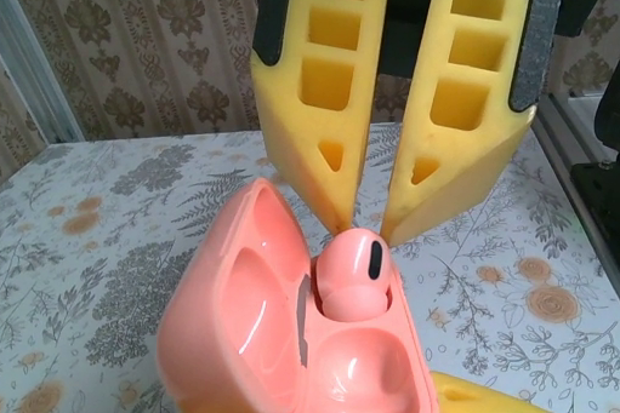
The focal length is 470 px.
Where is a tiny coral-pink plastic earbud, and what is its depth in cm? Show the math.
Position in the image: (354, 264)
Opposite edges: (353, 229), (353, 321)
Span in the image = 321 − 229 = 92 px
Physical span ≈ 1.8 cm
Depth = focal length × physical span / span in the image = 470 × 1.8 / 92 = 9.2 cm
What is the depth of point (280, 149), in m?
0.102
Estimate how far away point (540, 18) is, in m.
0.096
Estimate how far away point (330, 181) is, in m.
0.095
